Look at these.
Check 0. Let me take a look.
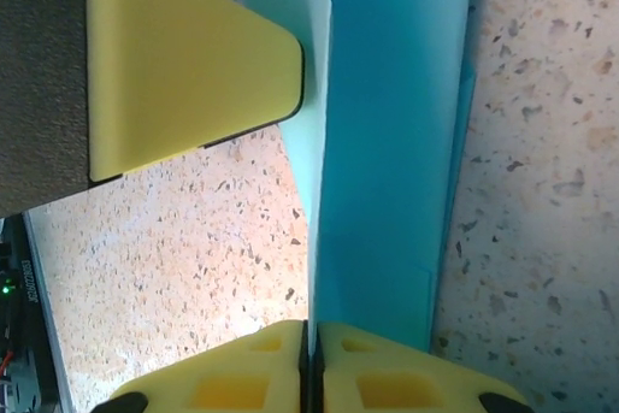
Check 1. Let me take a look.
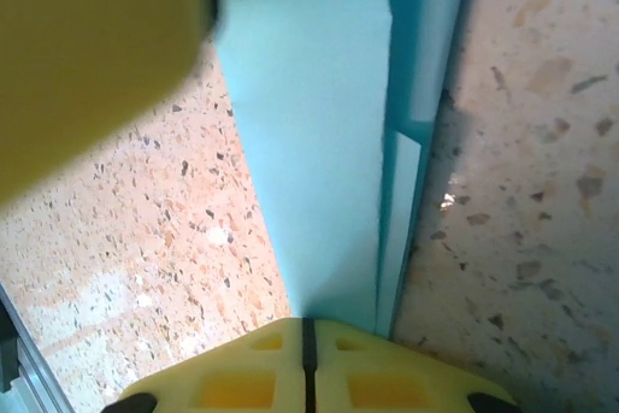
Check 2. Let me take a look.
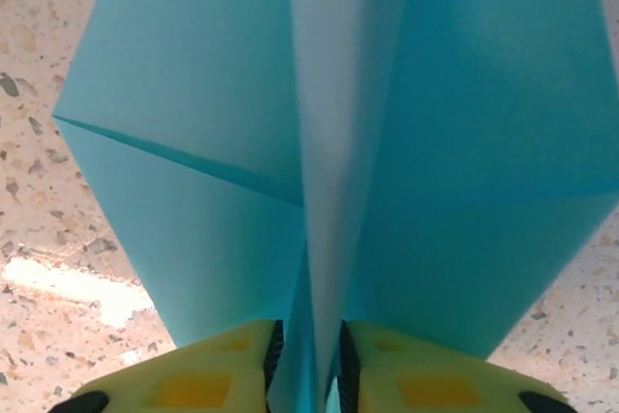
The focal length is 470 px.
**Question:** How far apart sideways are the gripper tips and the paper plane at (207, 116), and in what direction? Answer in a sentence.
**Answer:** That's 0.8 inches to the left.

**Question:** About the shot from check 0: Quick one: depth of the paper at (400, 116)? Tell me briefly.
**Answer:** Roughly 3.8 inches from the viewpoint.

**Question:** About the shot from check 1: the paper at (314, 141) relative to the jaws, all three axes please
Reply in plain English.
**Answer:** 0.0 inches to the right, 1.6 inches up and 0.2 inches forward, gripper frame.

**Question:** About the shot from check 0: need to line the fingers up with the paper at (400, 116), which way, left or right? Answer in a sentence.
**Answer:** It's right for the paper at (400, 116).

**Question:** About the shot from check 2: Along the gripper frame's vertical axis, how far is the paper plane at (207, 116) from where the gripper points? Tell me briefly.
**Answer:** Should be 1.6 inches up.

